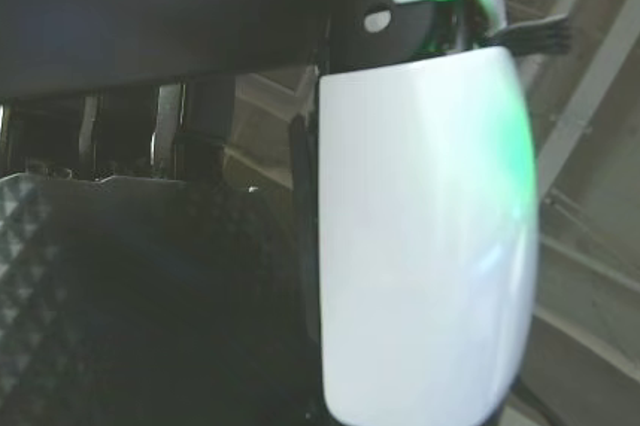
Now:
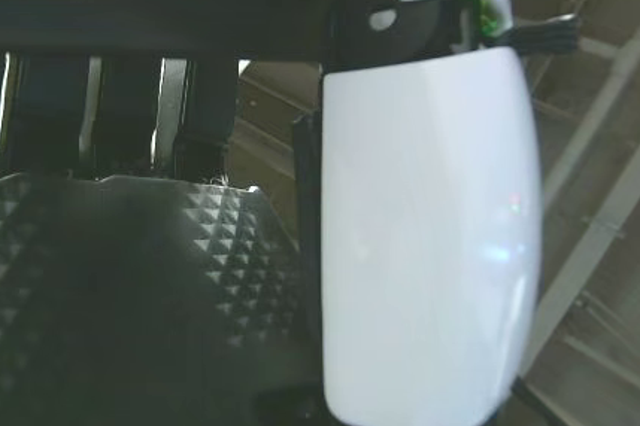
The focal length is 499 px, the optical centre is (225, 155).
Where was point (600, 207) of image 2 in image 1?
[567, 104]
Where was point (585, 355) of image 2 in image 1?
[554, 250]
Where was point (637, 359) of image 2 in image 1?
[604, 249]
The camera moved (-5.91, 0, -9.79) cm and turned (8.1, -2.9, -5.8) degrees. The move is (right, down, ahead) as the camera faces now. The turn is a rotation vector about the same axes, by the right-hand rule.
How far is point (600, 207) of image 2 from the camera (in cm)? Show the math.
In image 1: (567, 104)
Lens distortion: too large to triangulate
Depth ≈ 188.8 cm
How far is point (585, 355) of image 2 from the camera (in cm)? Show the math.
In image 1: (554, 250)
Lens distortion: too large to triangulate
Depth ≈ 207.0 cm
